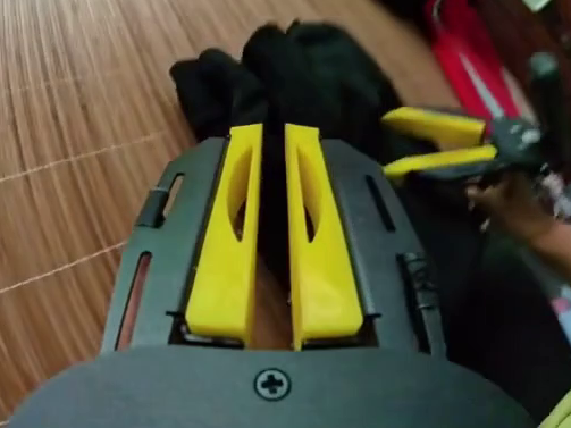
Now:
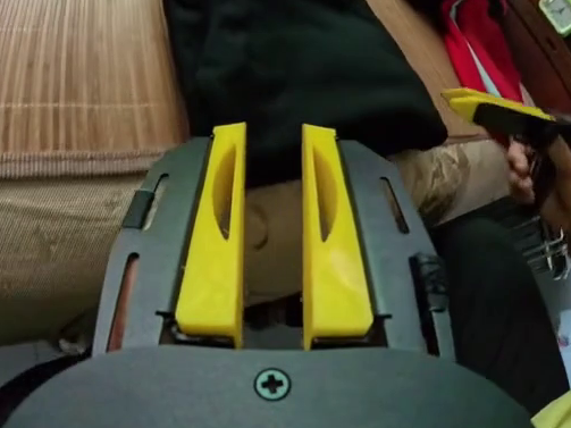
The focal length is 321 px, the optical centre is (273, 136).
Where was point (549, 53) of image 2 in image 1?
[526, 33]
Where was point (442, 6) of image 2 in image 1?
[424, 7]
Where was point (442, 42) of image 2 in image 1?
[428, 46]
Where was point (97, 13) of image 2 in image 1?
hidden
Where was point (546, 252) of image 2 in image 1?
hidden
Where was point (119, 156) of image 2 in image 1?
hidden
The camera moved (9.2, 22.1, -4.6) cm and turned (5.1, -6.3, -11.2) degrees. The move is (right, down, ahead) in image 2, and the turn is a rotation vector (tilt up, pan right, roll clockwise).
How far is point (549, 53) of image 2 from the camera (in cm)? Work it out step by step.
Same point in image 1: (526, 33)
Lens distortion: too large to triangulate
Depth ≈ 101.2 cm
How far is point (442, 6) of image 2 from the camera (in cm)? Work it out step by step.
Same point in image 1: (424, 7)
Lens distortion: too large to triangulate
Depth ≈ 96.9 cm
